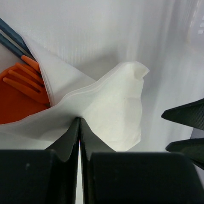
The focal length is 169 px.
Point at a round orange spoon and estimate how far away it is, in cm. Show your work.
Position in the image: (8, 99)
Opposite edges: (2, 72), (22, 119)
Size in pixels = √((22 − 2)² + (119 − 72)²) = 51 px
Real size ≈ 3.5 cm
Depth = focal length × real size / size in pixels = 169 × 3.5 / 51 = 11.6 cm
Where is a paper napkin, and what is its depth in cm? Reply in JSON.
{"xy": [115, 97], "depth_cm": 16.7}
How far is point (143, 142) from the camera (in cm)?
30.3
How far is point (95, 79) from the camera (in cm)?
16.6
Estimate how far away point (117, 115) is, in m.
0.180
